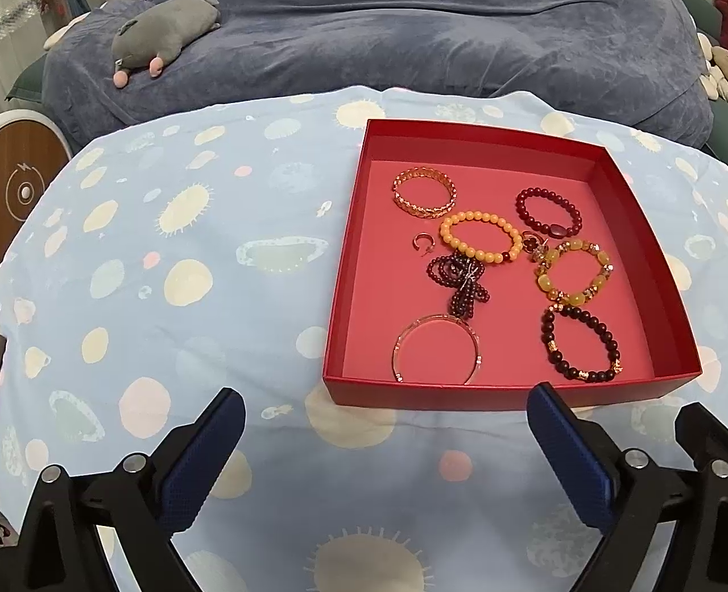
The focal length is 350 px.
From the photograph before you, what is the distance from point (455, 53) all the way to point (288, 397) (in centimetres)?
84.9

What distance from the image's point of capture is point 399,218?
0.286 meters

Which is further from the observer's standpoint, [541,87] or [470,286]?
[541,87]

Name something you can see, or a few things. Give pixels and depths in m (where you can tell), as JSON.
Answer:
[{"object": "garnet strand", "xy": [455, 280]}, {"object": "gold bangle", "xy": [423, 193]}, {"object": "orange bead bracelet", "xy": [479, 237]}, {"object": "red tray", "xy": [496, 396], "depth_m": 0.172}, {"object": "light blue cloth", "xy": [183, 280], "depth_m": 0.263}, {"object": "clear bangle", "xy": [437, 350]}]

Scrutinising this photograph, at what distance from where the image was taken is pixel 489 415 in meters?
0.197

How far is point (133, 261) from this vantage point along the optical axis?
27.9 centimetres

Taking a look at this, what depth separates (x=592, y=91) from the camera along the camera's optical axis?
679 mm

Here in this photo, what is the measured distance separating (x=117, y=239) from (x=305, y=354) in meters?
0.251

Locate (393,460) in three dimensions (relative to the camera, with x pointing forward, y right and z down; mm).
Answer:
(187, 16, 95)

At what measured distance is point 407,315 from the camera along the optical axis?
236 millimetres

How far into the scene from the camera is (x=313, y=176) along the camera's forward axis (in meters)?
0.323

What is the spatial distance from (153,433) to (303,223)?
20.4cm

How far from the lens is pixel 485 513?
165 mm

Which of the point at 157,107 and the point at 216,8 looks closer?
the point at 157,107

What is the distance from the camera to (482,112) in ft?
1.271

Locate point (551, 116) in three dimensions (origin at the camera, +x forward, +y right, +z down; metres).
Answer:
(0.367, 0.244, -0.234)

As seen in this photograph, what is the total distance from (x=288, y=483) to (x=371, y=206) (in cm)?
22.4

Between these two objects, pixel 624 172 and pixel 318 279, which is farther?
pixel 624 172
